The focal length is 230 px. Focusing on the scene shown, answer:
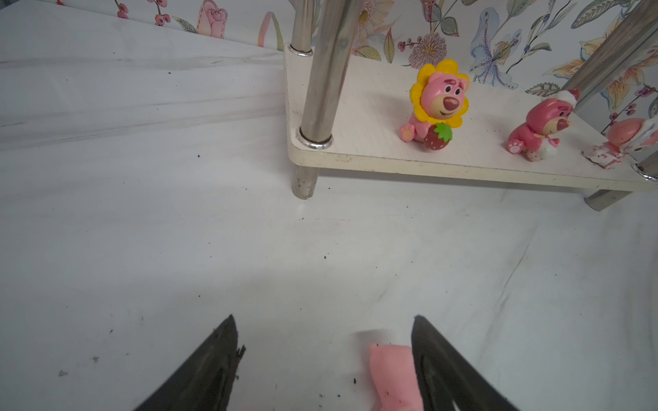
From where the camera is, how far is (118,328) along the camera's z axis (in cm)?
14.1

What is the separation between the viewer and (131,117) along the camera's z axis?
244 mm

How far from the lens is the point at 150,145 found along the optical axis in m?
0.229

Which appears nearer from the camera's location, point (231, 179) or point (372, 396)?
point (372, 396)

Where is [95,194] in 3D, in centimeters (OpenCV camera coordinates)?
(-18.7, -0.3, 18.7)

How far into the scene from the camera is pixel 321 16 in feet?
0.424

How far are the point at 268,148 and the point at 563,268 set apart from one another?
1.187 feet

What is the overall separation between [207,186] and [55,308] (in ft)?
0.387

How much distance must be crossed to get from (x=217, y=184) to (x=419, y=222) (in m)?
0.211

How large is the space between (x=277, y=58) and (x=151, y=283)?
378 mm

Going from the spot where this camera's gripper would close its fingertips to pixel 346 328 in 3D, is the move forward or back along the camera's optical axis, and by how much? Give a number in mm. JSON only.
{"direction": "forward", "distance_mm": 78}

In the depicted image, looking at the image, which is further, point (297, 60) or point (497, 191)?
point (497, 191)

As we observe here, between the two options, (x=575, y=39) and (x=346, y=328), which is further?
(x=575, y=39)

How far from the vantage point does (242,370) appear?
0.471 ft

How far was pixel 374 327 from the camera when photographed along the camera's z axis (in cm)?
17.6

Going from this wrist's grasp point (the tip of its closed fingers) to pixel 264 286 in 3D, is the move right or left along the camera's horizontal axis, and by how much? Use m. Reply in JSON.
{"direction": "left", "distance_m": 0.046}

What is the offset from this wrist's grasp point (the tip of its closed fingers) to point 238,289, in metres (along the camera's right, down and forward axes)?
(-0.063, 0.011, 0.076)

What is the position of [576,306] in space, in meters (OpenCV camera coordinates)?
(0.256, 0.102, 0.236)

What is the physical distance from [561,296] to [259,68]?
1.555 ft

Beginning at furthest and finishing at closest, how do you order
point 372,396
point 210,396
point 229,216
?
point 229,216 > point 372,396 > point 210,396

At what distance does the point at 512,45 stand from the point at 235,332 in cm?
76.3

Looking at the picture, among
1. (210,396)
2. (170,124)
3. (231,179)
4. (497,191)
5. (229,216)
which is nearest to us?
(210,396)

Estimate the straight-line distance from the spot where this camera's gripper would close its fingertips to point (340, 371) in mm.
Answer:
84

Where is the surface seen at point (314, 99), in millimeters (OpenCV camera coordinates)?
(-8, -64, 160)

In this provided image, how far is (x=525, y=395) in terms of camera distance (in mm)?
172

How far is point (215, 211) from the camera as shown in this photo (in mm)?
203

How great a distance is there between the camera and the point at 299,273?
0.188 metres
